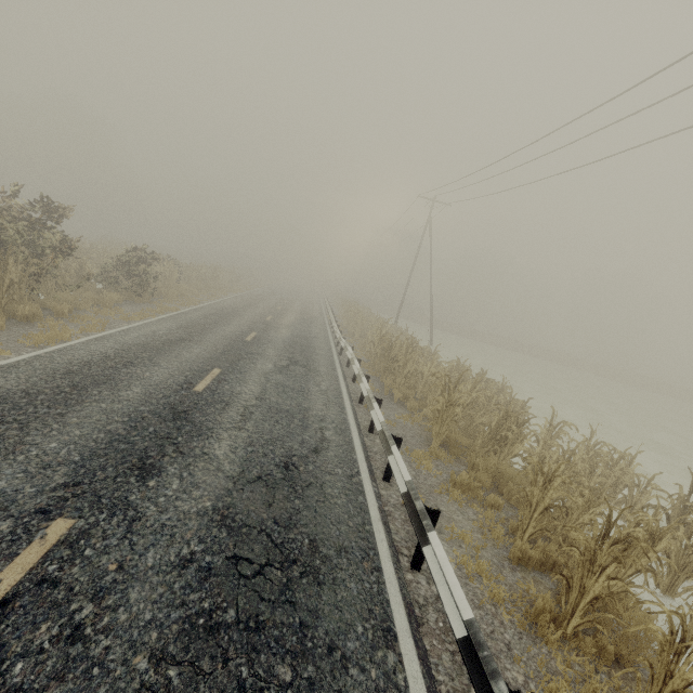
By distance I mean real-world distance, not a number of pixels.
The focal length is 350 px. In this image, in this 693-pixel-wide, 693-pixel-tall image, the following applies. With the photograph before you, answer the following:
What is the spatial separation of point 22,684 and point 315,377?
29.6ft

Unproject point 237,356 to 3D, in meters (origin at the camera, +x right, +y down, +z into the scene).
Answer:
(-3.42, 0.32, 10.89)

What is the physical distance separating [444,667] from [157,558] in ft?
10.0

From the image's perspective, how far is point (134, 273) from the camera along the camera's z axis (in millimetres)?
16312

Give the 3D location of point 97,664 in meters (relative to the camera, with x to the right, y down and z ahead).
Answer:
(-1.83, 2.34, 2.55)

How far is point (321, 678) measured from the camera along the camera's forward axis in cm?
289

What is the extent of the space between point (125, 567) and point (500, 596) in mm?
4369

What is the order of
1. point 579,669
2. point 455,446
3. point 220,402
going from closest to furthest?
point 579,669, point 220,402, point 455,446

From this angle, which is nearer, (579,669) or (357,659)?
(357,659)

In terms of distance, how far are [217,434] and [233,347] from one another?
6.19 meters

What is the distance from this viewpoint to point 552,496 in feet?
17.9

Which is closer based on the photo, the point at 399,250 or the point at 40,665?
the point at 40,665

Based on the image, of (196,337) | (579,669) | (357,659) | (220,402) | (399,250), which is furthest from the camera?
(399,250)

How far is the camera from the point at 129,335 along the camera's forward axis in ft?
34.4

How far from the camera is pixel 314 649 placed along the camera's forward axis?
3.10 m

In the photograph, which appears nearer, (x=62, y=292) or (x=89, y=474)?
(x=89, y=474)

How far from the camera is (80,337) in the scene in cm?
966

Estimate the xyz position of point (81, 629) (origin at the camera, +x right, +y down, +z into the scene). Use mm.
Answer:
(-2085, 2230, 2729)

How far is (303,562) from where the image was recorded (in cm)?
398

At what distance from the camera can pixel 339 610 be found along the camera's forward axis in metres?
3.54

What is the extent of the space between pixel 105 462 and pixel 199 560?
2092 mm
